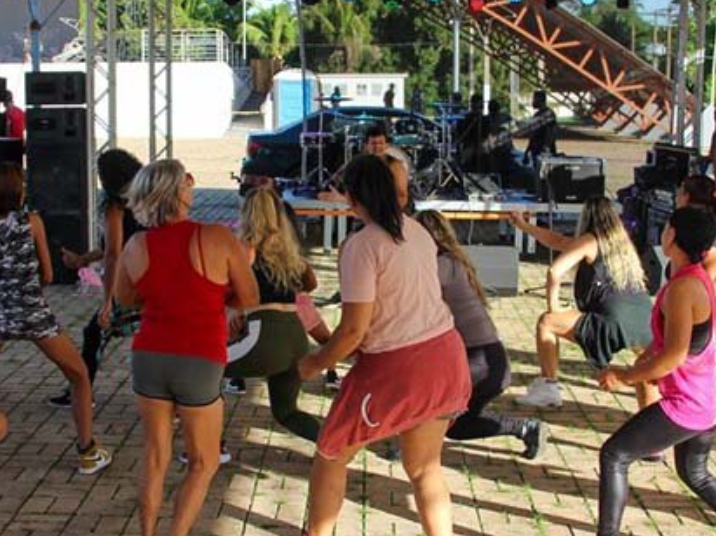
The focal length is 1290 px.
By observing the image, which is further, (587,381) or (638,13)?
(638,13)

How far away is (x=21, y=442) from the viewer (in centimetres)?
660

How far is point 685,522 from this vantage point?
18.2ft

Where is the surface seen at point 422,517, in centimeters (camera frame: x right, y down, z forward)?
(23, 89, 462)

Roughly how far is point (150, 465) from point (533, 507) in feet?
6.46

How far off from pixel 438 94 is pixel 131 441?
1490 inches

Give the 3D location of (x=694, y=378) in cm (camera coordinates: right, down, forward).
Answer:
(118, 39, 462)

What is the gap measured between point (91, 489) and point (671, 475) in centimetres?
274

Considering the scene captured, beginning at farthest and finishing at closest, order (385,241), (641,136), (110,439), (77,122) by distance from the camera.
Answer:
(641,136) > (77,122) > (110,439) > (385,241)

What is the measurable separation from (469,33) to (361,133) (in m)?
18.3

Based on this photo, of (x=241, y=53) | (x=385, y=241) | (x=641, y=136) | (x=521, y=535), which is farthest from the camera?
(x=241, y=53)

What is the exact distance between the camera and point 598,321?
21.8 ft

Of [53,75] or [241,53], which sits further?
[241,53]

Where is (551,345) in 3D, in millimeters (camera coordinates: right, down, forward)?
(1072, 431, 7247)

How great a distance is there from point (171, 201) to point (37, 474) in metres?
2.12

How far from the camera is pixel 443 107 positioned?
71.6 feet

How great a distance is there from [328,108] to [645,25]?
132ft

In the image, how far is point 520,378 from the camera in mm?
8377

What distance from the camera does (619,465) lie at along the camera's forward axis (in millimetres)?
4795

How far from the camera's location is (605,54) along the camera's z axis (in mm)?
33418

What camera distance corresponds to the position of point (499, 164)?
62.8ft

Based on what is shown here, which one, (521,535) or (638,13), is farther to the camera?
(638,13)

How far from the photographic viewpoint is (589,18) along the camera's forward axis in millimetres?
56838
